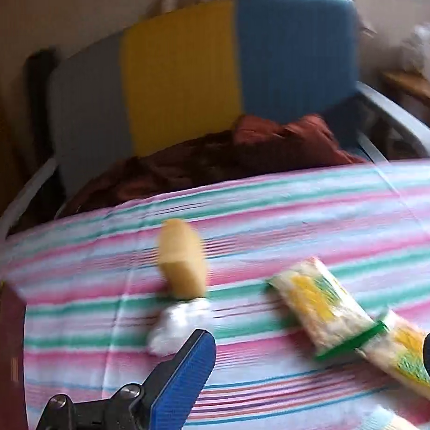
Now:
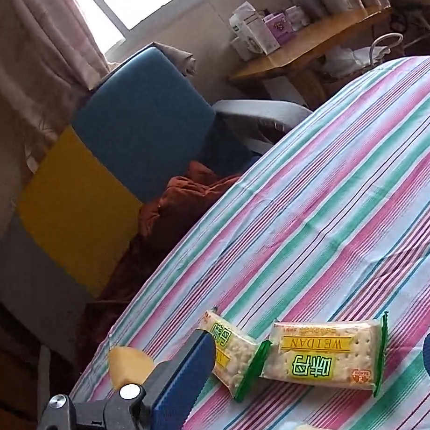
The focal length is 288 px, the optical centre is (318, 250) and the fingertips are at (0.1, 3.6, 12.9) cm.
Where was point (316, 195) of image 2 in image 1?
out of view
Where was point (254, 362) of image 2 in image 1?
[360, 334]
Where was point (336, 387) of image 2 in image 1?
[422, 394]
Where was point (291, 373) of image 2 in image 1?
[395, 363]
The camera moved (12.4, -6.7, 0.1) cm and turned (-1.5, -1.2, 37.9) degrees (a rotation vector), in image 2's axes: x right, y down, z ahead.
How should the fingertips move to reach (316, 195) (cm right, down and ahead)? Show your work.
Match in image 1: out of view, so can't triangulate
Estimated depth ≈ 33.5 cm
Right of the camera = (x - centre x) · depth / focal length = (316 - 318) · 33.5 / 288 = -0.2 cm
Down from the camera = (y - centre y) · depth / focal length = (195 - 250) · 33.5 / 288 = -6.4 cm
Offset = (right, down, depth) - fingertips = (-0.2, -6.4, 33.5) - (0.1, 3.6, 12.9) = (-0.3, -10.0, 20.6) cm
If I closed now, would that point be between the fingertips? no
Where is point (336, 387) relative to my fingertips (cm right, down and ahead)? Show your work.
Match in image 1: (422, 394)
Lens distortion: too large to triangulate
Estimated depth ≈ 19.2 cm
Right of the camera ≈ 1.3 cm
Down from the camera ≈ 9.9 cm
Offset = (right, down, depth) - fingertips = (1.3, 9.9, 19.2) - (0.1, 3.6, 12.9) = (1.2, 6.3, 6.3) cm
If I closed now, would that point be between the fingertips? no
